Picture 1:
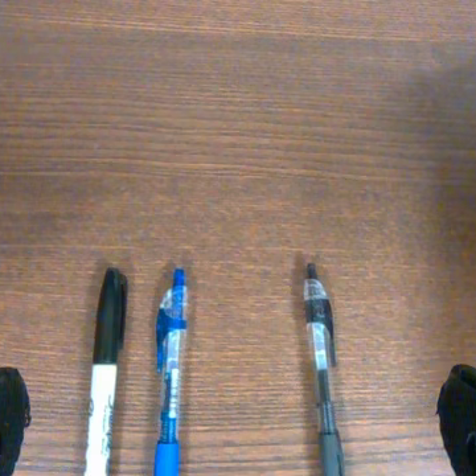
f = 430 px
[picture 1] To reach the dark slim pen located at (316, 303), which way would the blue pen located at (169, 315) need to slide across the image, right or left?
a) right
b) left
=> a) right
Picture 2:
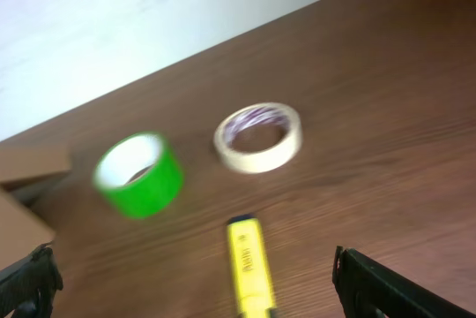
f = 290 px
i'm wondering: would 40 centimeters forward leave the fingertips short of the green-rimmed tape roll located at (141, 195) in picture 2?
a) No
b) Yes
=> a) No
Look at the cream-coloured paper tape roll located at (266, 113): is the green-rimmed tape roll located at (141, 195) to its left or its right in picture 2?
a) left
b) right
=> a) left
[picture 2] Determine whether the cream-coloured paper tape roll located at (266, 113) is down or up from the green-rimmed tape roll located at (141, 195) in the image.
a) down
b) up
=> b) up
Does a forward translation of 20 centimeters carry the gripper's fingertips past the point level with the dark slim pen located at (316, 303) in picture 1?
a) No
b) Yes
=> b) Yes
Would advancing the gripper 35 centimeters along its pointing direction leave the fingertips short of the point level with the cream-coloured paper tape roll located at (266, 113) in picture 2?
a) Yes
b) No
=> b) No
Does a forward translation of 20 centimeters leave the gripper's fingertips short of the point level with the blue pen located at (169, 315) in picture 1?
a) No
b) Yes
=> a) No
